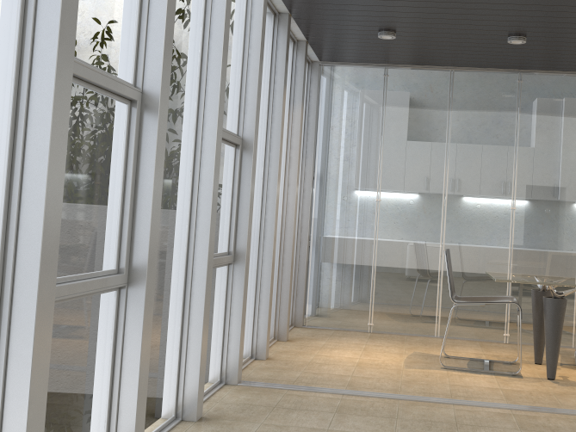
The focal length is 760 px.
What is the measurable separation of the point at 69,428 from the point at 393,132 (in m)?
5.31

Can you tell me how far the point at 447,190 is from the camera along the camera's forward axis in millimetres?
7545

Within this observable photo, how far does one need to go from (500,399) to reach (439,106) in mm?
3449

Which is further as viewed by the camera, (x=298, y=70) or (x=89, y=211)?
(x=298, y=70)

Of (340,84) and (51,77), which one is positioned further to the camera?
(340,84)

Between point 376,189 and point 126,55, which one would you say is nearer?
point 126,55

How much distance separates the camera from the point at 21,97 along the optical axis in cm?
234

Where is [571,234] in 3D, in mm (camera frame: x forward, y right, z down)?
(7327, 2772, 184)

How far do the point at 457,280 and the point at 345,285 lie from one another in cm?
111

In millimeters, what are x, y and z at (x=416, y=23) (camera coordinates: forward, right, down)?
(5920, 1012, -1520)

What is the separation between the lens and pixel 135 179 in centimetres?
325

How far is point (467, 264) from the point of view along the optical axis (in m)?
7.48

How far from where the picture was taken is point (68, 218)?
2751 millimetres

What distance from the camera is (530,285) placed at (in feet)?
24.1

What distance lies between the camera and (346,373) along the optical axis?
18.4 feet

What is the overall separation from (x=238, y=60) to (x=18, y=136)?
2.77 metres

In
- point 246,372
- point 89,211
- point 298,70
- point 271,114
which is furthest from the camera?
point 298,70

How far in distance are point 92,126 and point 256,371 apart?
3.04m

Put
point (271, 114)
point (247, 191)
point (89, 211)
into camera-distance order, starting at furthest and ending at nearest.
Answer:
point (271, 114), point (247, 191), point (89, 211)

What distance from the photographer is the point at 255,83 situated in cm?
504

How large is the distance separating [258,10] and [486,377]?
315 centimetres

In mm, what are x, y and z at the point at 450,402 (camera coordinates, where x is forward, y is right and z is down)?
(4815, 1027, 1175)

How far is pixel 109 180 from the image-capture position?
3077 mm
